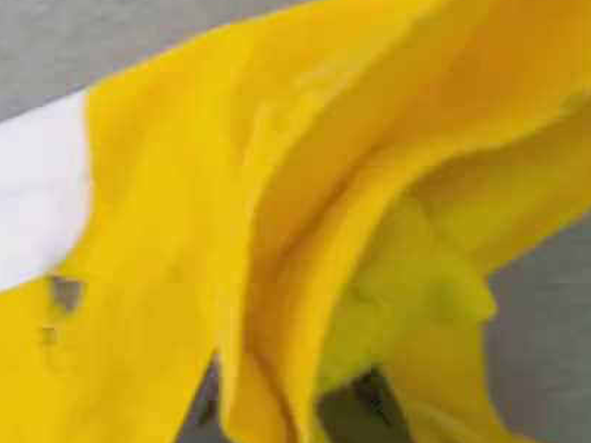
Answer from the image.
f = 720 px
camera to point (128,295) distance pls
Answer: 6.4 inches
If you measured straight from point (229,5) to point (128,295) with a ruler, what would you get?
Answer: 2.9 inches
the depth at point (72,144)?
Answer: 6.6 inches
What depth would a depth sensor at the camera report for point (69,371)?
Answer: 6.6 inches
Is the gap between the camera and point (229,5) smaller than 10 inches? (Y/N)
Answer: Y
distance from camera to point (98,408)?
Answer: 6.5 inches
